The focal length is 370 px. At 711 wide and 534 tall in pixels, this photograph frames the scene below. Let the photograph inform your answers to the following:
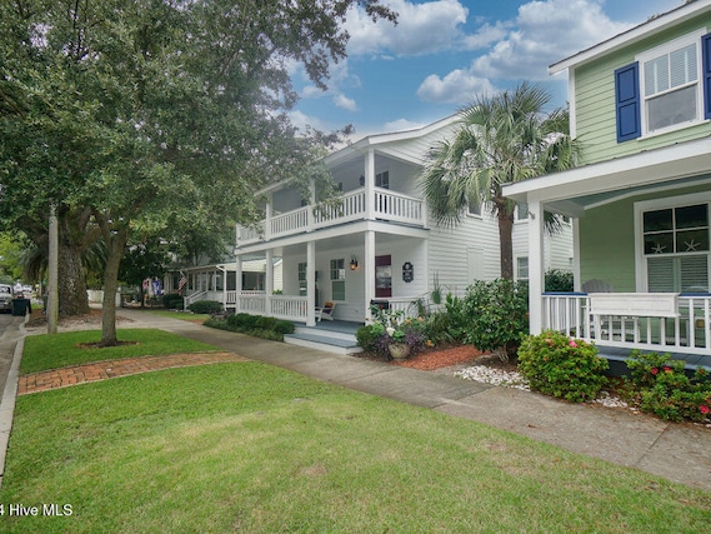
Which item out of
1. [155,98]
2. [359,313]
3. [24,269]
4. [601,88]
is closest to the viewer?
[155,98]

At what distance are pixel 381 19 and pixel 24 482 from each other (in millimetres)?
11150

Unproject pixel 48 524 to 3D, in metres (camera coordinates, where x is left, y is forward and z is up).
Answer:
(2.22, 2.67, -1.86)

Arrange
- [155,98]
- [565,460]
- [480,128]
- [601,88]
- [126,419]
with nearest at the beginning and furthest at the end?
[565,460] → [126,419] → [155,98] → [601,88] → [480,128]

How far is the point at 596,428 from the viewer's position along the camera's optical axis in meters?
4.47

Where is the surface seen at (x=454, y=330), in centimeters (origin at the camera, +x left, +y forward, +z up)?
(-269, 1002, -173)

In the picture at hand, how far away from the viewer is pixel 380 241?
1283 cm

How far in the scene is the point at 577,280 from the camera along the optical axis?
8.52 meters

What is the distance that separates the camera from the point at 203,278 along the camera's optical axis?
28967 mm

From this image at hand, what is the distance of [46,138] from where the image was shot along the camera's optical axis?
20.5 ft

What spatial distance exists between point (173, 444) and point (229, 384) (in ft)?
8.25

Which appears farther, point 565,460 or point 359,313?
point 359,313

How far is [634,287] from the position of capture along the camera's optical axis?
25.3 feet

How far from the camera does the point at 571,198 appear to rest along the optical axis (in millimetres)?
7060

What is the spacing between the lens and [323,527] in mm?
2571

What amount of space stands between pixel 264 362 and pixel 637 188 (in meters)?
8.45

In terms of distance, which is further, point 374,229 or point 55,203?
point 374,229

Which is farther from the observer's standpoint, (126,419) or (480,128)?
(480,128)

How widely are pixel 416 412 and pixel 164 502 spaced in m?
3.17

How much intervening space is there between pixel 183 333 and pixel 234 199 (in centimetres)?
830

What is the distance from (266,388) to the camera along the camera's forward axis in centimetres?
623

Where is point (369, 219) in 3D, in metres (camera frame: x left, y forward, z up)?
(-0.39, 10.26, 1.32)

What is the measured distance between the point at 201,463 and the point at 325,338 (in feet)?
24.3
